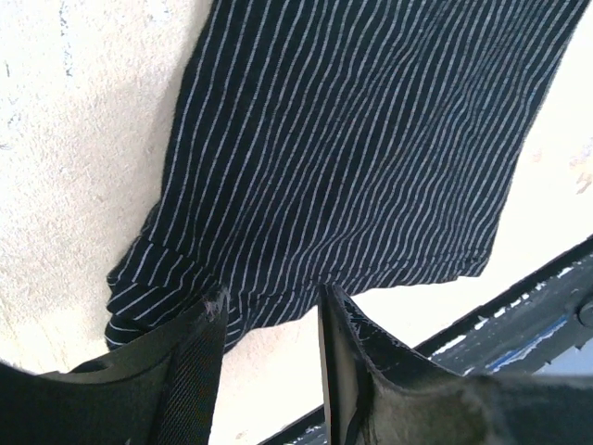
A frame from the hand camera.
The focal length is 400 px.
Q: How far does pixel (19, 153) lie from the point of view of this shot (metres)? Digits only.
A: 0.121
Q: Could you tell me how far apart pixel (477, 184) and pixel (4, 260) really are (metres)? Digits only.
A: 0.210
Q: Say which is nearer to the lens: pixel (4, 260) or pixel (339, 171).
A: pixel (4, 260)
Q: Which of these is closer to the viewer: pixel (268, 320) or pixel (537, 147)?
A: pixel (268, 320)
Q: What is the distance between the camera and pixel (477, 184) (metres)? Digits only.
A: 0.208
Q: I'd like to know the distance between pixel (339, 171) and pixel (491, 153). Use metres. Digits only.
A: 0.089
Q: How much distance separates the camera from pixel (491, 153) (metres)? Digits only.
A: 0.202
